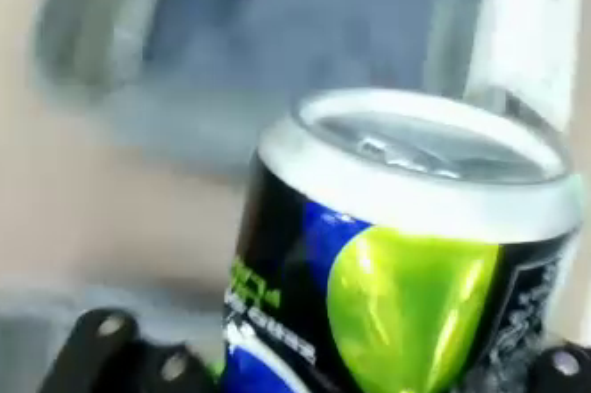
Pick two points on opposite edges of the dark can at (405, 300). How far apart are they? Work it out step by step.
Real size ≈ 5.2 cm
Endpoints: (234, 264), (542, 330)
Size in pixels = √((542 − 234)² + (330 − 264)²) = 315 px
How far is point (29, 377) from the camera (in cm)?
31.3
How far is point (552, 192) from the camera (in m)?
0.096
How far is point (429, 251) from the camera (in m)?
0.087
